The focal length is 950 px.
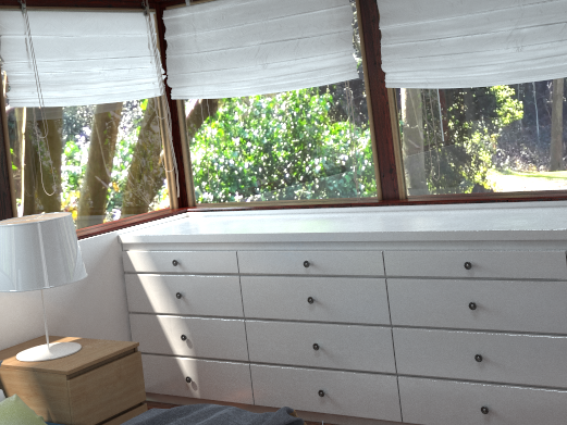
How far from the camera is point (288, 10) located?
16.2ft

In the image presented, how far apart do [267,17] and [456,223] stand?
1.61m

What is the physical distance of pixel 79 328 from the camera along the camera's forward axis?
4756mm

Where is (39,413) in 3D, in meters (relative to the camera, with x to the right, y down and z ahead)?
(-1.00, 0.82, 3.97)

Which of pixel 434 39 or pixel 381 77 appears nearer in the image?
pixel 434 39

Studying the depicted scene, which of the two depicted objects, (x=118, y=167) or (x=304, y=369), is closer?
(x=304, y=369)

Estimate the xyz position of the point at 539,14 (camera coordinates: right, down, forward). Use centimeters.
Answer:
(114, -89, 424)

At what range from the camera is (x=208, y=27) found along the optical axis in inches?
206

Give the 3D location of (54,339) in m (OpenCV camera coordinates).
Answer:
(-1.05, 0.58, 4.41)

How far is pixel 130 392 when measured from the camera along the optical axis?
4134 mm

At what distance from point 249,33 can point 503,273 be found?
2022mm

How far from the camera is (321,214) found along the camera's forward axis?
4914mm

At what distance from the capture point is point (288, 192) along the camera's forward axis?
17.1 feet

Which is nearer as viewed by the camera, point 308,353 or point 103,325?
point 308,353

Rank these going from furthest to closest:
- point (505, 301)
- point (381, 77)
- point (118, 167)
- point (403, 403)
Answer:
1. point (118, 167)
2. point (381, 77)
3. point (403, 403)
4. point (505, 301)

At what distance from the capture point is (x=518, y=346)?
3.88 meters

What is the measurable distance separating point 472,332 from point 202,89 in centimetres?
215

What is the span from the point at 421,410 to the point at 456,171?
1174mm

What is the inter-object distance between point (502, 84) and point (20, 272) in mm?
2298

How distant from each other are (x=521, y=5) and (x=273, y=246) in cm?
157

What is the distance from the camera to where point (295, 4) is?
491 cm

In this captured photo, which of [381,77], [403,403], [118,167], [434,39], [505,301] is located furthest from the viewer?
[118,167]

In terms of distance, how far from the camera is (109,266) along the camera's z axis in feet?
16.2
